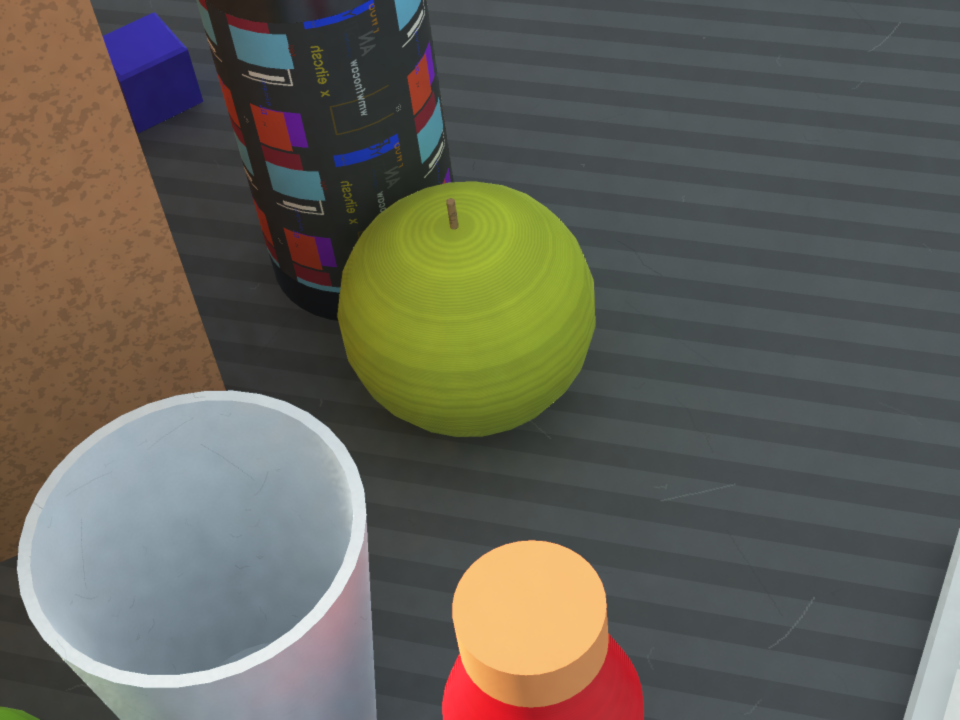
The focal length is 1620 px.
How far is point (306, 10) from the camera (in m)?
0.441
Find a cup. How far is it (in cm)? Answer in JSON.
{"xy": [207, 564], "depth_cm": 43.4}
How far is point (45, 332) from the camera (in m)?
0.435
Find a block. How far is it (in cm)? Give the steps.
Pixel: (152, 71)
Edges: (137, 20), (170, 116)
Span in pixels = sqrt((170 - 137)^2 + (116 - 20)^2) = 102 px
Real span ≈ 3.8 cm
Distance from the camera = focal length * real span / span in pixels = 1620 * 3.8 / 102 = 60.4 cm
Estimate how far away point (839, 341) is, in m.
0.516
